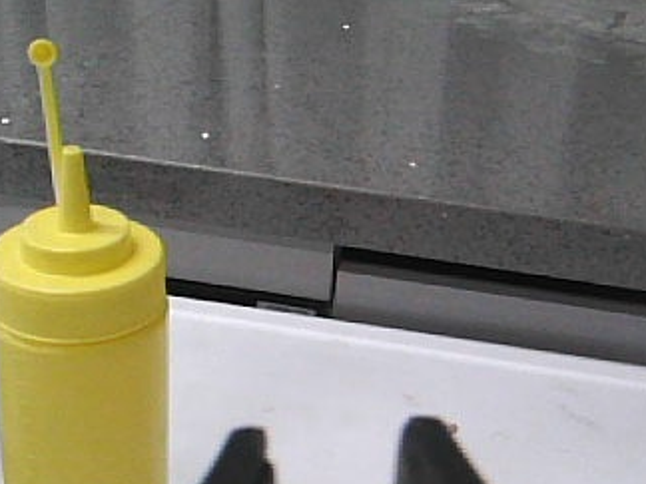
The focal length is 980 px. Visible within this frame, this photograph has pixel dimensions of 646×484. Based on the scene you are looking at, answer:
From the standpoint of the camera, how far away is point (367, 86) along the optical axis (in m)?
0.75

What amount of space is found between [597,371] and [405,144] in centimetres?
18.7

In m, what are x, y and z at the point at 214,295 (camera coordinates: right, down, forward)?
(-0.071, 0.035, 0.642)

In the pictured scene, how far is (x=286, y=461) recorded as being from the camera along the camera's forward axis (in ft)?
1.65

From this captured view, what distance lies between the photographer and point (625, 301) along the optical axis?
605 millimetres

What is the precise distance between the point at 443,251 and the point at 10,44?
1.308ft

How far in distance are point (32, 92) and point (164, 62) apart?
117 millimetres

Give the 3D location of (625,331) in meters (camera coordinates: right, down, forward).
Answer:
(0.185, 0.055, 0.603)

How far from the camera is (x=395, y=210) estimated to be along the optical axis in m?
0.57

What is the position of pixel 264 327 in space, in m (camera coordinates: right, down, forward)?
(-0.037, 0.053, 0.611)

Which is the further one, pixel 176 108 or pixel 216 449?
pixel 176 108

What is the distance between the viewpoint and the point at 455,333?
24.59 inches

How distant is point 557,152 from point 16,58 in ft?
1.32

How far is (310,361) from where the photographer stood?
583 millimetres

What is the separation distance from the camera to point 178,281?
25.19 inches

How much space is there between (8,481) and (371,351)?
0.27 m

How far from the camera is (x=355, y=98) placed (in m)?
0.72

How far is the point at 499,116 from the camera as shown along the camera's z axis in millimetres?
709

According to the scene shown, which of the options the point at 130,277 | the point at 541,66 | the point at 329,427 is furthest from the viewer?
the point at 541,66

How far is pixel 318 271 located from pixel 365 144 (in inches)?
3.53

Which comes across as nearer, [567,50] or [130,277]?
[130,277]

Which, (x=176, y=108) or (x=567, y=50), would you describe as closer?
(x=176, y=108)

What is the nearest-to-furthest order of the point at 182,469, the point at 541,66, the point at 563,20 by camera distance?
the point at 182,469, the point at 541,66, the point at 563,20
